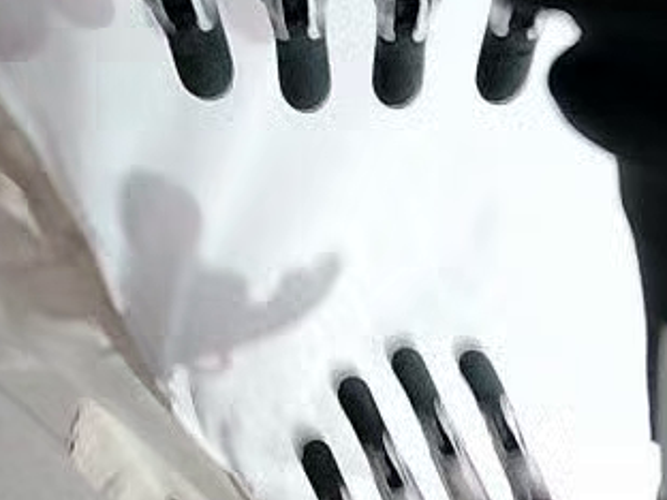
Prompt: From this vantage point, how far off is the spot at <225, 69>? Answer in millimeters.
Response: 176 mm.

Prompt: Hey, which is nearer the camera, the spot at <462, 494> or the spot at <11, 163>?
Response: The spot at <462, 494>.

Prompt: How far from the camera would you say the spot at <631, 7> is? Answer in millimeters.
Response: 73 mm.

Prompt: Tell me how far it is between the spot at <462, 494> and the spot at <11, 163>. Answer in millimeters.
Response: 271 mm.

